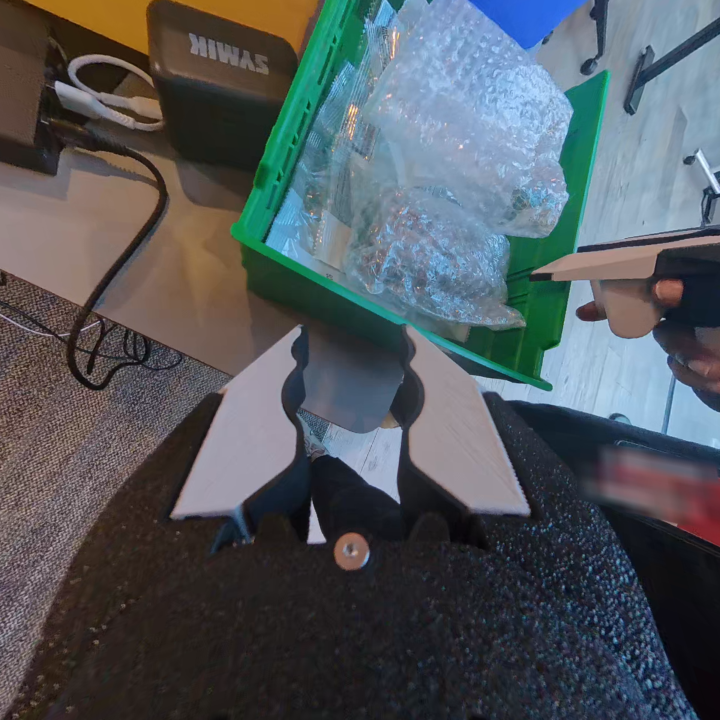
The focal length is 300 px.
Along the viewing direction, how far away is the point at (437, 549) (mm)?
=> ~52 mm
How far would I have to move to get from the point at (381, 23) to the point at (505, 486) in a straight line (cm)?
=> ~25.9 cm
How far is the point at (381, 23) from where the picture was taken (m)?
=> ~0.182 m
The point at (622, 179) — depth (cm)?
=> ~182.4 cm
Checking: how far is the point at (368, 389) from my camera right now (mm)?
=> ~254 mm
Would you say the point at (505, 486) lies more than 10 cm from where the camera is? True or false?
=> False
